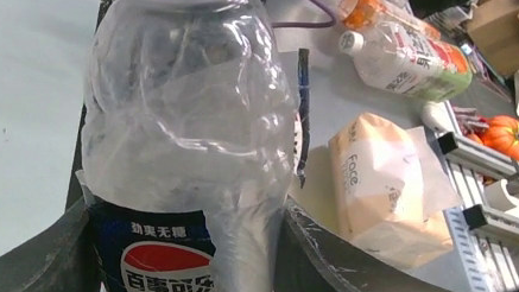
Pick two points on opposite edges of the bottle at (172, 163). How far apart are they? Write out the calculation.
Physical size ~ 4.9 cm
Opposite edges: (83, 158), (293, 171)
Size in pixels = sqrt((293 - 83)**2 + (171 - 158)**2) = 210 px
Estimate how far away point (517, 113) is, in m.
3.12
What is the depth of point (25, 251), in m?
0.10
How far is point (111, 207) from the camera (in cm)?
10.6
